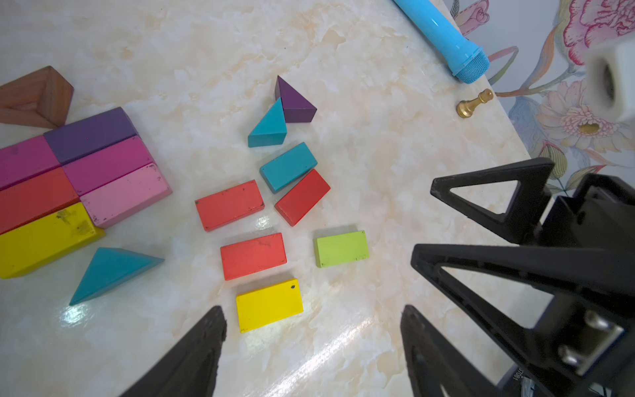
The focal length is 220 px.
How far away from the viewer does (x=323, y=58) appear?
31.7 centimetres

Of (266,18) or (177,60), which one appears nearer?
(177,60)

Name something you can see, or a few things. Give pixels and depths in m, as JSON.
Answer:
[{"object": "building blocks", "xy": [253, 256], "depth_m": 0.217}]

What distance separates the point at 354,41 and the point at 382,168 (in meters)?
0.192

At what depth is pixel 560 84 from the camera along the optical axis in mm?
386

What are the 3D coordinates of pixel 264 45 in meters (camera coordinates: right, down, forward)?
(-0.066, -0.181, 0.292)

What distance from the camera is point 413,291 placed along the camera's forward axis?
0.278m

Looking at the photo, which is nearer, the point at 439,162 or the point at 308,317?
the point at 308,317

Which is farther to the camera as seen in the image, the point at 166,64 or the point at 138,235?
the point at 166,64

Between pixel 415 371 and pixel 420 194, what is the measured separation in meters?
0.264

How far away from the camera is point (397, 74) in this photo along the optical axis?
35.4 centimetres

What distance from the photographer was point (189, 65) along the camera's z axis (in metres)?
0.256

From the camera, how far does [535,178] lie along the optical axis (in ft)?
0.527

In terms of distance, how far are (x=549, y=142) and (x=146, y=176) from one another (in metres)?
0.647

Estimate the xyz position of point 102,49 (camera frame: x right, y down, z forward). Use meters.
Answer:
(-0.221, -0.140, 0.231)

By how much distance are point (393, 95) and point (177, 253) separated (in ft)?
1.124

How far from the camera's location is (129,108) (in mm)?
226

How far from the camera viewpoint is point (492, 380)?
0.929 feet
